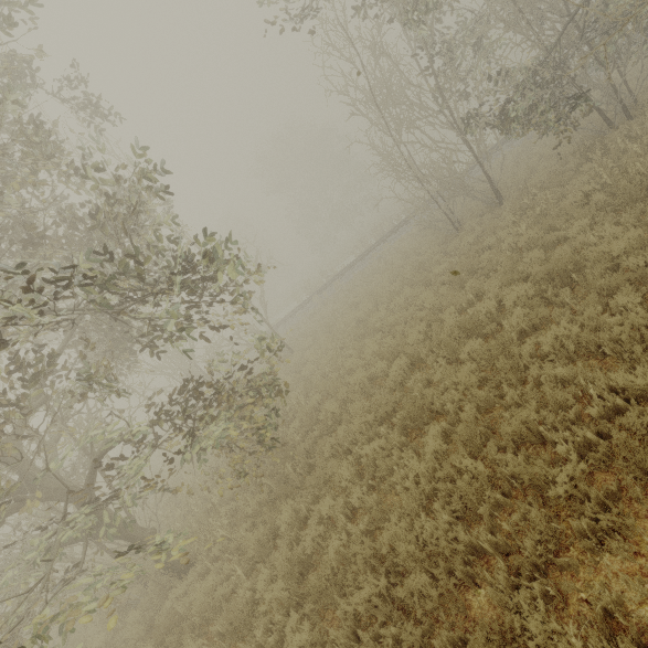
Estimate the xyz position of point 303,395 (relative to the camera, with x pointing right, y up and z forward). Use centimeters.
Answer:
(-72, -243, 1213)

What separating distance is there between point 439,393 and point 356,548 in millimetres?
3445

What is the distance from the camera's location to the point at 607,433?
4002 millimetres

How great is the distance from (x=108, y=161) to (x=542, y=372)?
7.48 metres

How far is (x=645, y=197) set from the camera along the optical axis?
781cm

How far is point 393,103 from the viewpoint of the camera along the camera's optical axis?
489 inches

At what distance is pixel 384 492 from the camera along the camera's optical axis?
647cm

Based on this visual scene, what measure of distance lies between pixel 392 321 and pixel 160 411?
764 centimetres

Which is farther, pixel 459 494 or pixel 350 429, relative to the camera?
pixel 350 429

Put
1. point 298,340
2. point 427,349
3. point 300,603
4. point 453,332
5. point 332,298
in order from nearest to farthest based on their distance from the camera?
point 300,603 < point 453,332 < point 427,349 < point 298,340 < point 332,298

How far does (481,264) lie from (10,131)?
1216 cm

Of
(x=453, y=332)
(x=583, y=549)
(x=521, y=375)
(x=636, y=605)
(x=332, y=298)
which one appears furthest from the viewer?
(x=332, y=298)

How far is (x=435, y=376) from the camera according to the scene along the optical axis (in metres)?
7.86

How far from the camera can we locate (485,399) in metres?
6.28

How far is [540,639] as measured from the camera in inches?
123

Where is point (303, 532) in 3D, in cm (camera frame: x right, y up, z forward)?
(-40, -394, 682)

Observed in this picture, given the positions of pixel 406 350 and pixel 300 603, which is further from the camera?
pixel 406 350

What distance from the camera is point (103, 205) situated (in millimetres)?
5876

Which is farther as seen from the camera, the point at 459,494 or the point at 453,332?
the point at 453,332

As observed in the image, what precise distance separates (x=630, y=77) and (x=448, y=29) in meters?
9.62
